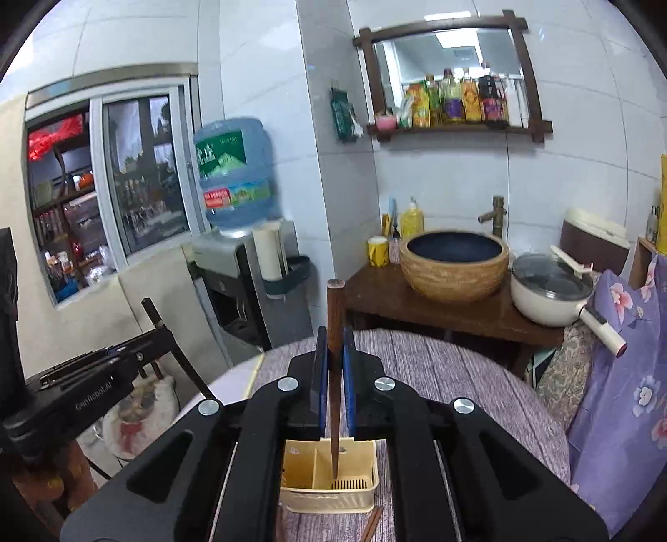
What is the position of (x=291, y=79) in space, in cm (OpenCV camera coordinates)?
(-14.7, -65.2, 69.8)

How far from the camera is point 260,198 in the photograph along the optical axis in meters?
0.84

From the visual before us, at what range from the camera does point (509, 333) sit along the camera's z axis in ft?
1.87

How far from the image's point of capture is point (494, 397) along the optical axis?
15.62 inches

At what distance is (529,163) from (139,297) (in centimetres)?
157.2

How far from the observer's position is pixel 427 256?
91.9 centimetres

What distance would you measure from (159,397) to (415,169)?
1290 millimetres

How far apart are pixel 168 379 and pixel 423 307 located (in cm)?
89.5

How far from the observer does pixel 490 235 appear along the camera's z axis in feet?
2.72

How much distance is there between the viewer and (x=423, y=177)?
0.99 meters

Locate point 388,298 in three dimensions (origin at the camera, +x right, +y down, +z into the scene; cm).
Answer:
(17.8, 9.5, 83.3)

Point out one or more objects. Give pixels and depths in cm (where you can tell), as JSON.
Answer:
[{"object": "brown wooden chopstick", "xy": [334, 309], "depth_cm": 10.2}, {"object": "round table", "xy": [480, 384], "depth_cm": 44.0}, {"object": "white pot", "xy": [550, 292], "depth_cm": 47.7}, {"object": "woven basin", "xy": [455, 263]}]

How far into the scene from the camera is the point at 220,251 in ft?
2.58

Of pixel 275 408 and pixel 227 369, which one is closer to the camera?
pixel 275 408

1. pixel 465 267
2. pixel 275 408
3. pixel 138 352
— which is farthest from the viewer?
pixel 465 267

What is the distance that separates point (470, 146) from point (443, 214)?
1.042ft

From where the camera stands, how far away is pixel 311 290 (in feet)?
3.44

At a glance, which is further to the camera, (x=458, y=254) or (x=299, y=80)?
(x=458, y=254)
